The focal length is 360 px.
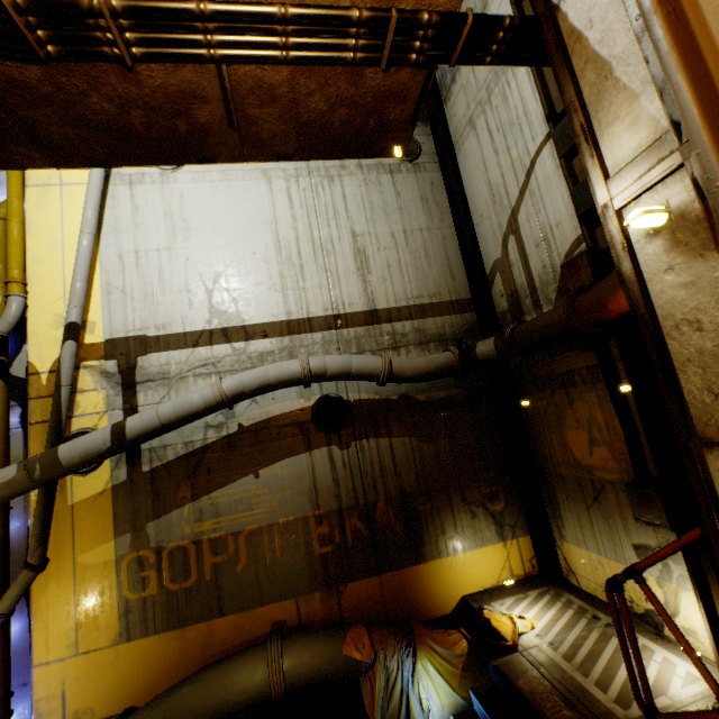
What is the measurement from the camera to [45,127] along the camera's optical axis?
135 inches

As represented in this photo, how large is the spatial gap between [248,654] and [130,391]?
16.6ft

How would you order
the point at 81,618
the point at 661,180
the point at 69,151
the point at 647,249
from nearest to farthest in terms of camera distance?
the point at 661,180
the point at 647,249
the point at 69,151
the point at 81,618

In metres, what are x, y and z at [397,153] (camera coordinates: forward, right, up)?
(4.44, 0.46, 2.54)

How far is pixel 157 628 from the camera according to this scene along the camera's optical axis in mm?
6359

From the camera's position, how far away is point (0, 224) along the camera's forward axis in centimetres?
737

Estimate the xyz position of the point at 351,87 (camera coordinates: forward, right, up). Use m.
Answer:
(3.57, -0.08, 2.70)

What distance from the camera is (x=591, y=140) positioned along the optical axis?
7.63 ft

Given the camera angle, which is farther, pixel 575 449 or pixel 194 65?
pixel 575 449

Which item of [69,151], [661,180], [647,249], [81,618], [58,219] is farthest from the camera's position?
[58,219]

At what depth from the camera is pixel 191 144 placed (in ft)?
12.8

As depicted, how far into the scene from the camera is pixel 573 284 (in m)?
5.68

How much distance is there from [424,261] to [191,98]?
618cm

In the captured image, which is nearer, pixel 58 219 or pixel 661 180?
pixel 661 180

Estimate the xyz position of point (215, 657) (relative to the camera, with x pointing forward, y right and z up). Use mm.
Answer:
(6406, -2573, -5315)

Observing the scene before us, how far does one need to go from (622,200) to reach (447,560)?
287 inches

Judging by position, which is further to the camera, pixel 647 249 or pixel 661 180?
pixel 647 249

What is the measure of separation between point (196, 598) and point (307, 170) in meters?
9.34

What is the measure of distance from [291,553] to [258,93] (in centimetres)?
721

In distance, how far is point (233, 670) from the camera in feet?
18.0

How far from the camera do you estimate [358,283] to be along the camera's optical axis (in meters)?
8.31

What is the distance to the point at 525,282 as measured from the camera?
23.2 feet

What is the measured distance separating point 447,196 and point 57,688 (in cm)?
1247
